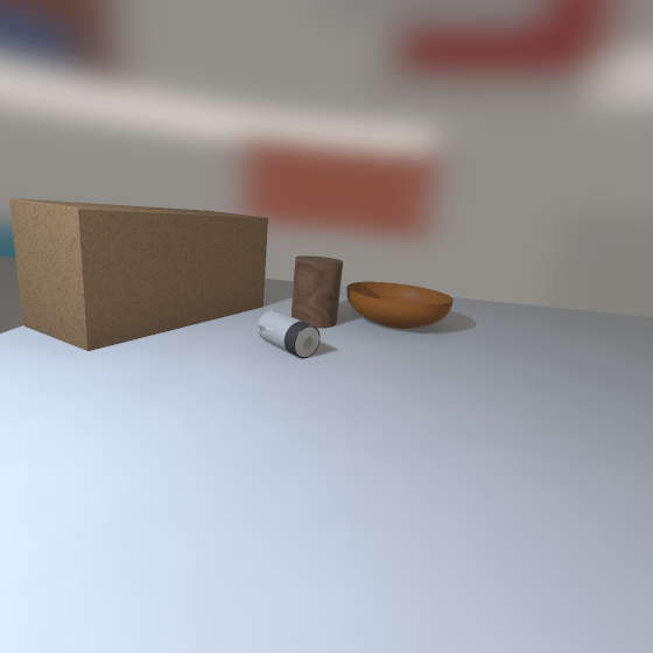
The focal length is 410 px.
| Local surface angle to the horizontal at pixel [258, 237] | 90 deg |
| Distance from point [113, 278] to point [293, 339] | 169 mm |
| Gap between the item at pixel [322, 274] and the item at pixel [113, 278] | 58 mm |
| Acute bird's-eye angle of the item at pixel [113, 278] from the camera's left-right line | 61 deg |
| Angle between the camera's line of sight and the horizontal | 16 deg |
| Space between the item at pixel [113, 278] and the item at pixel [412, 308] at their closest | 113 mm |
